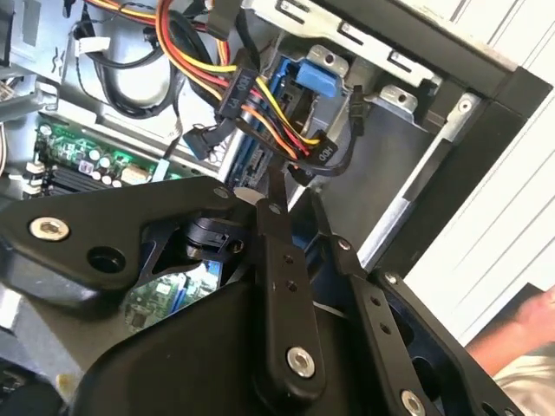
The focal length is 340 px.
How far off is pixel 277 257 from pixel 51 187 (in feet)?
0.976

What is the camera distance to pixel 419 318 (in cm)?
10.0

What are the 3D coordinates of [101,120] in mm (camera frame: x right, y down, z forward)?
(-153, -76, 297)

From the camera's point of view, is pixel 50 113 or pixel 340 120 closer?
pixel 340 120

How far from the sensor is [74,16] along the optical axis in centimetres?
21.5

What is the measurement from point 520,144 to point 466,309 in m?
0.218

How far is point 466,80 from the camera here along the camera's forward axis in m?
0.133

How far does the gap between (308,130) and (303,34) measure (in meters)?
0.044

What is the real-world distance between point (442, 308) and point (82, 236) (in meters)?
0.456

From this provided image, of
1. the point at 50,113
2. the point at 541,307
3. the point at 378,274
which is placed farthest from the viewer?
the point at 541,307

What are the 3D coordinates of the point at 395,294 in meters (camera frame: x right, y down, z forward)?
(0.037, 0.027, 0.106)

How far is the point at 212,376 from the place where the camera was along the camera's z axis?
61mm

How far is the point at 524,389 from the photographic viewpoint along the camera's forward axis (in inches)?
24.94

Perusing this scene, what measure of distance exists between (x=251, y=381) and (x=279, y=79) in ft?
0.416

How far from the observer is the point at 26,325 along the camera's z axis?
0.206ft

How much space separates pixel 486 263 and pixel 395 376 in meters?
0.402

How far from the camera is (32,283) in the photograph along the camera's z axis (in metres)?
0.062

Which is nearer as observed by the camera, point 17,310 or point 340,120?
point 17,310

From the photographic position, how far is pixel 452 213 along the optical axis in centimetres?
15.7

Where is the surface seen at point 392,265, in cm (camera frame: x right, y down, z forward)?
(5.7, 2.9, 17.0)

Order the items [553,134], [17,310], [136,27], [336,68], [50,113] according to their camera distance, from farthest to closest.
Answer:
[553,134]
[50,113]
[136,27]
[336,68]
[17,310]

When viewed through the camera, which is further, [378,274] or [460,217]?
[460,217]

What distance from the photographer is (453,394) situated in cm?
8.2
